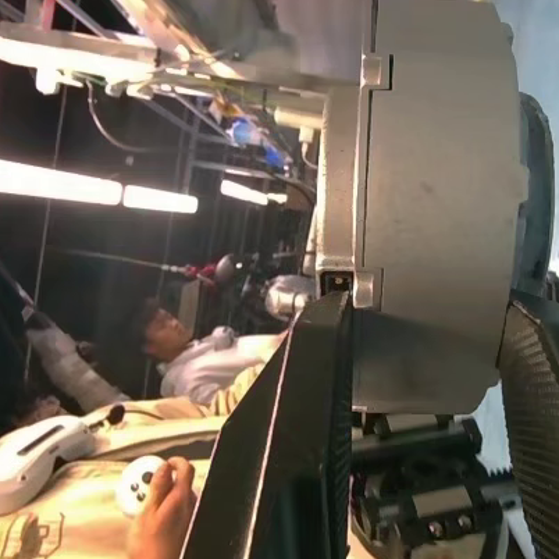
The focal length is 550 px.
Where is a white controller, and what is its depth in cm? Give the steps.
Position in the image: (134, 487)
Endpoints: (122, 511), (149, 456)
Apparent size = sqrt((149 - 122)**2 + (511 - 456)**2) = 61 px
Real size ~ 7.2 cm
Distance from the camera = focal length * real size / apparent size = 550 * 7.2 / 61 = 64.9 cm
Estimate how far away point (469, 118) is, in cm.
9.3
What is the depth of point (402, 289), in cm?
9.1
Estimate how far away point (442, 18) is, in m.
0.107
